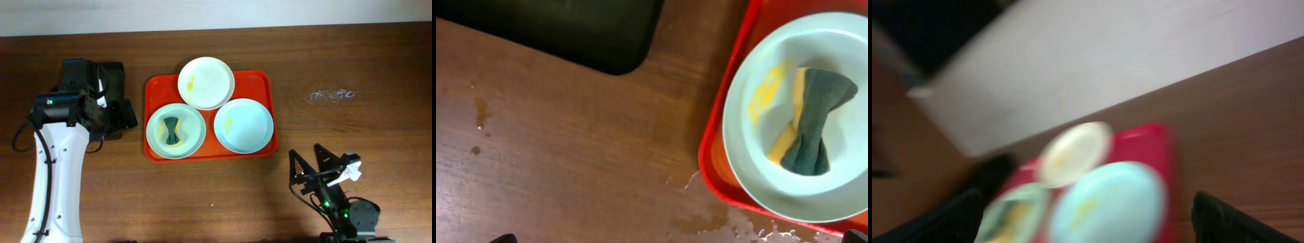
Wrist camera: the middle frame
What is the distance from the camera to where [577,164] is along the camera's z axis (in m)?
0.307

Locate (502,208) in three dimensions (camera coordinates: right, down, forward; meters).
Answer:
(-0.140, 0.082, 0.314)

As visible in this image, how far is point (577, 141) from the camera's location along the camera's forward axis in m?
0.304

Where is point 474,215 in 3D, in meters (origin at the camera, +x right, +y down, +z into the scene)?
(-0.166, 0.089, 0.316)

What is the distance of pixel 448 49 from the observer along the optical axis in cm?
29.7

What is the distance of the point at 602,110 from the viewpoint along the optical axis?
300 millimetres

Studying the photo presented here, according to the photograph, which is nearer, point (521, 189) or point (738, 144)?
point (738, 144)

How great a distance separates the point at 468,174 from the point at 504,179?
32 millimetres

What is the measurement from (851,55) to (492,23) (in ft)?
1.043

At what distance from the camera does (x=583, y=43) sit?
0.955ft

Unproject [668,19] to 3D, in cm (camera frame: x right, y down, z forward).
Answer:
(1.5, -8.9, 28.8)

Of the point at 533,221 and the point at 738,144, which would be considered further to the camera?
the point at 533,221

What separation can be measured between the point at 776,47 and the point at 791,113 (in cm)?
6.3

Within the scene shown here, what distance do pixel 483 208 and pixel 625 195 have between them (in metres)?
0.134

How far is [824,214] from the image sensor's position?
29.0 cm

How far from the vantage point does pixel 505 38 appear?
0.965ft

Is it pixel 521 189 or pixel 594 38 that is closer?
pixel 594 38

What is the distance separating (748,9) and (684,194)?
17.8cm

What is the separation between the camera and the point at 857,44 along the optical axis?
27.7cm

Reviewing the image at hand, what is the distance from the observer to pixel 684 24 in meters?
0.288

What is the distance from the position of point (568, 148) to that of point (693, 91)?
0.413ft
